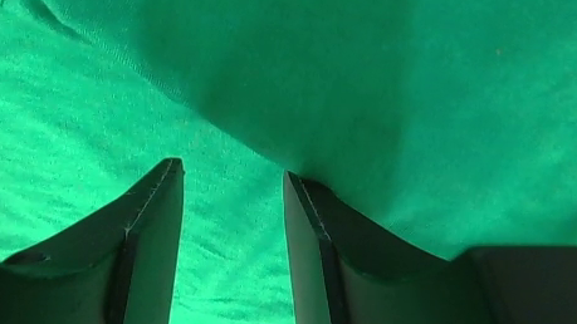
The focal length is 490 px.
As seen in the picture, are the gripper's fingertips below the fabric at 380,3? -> yes
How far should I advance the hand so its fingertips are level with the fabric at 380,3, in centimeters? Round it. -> 1 cm
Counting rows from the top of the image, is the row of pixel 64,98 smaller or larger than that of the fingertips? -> smaller
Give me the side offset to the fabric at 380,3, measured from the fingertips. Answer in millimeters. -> 35 mm to the right
